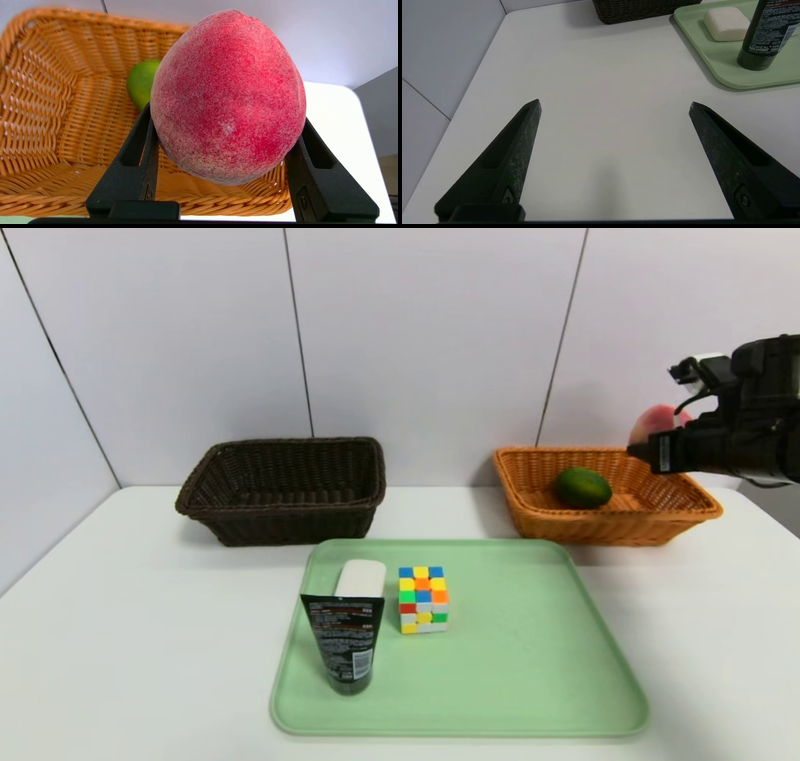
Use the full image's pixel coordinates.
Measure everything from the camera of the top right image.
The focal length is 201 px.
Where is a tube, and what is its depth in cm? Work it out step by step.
Pixel: (765, 34)
Endpoints: (749, 24), (788, 40)
Size in pixels = √((788 - 749)² + (40 - 24)²) = 42 px
Real size ≈ 5.5 cm
Distance from the camera = focal length · real size / size in pixels = 201 · 5.5 / 42 = 26.3 cm
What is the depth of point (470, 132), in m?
0.301
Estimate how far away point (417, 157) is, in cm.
26.0
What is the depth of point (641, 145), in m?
0.252
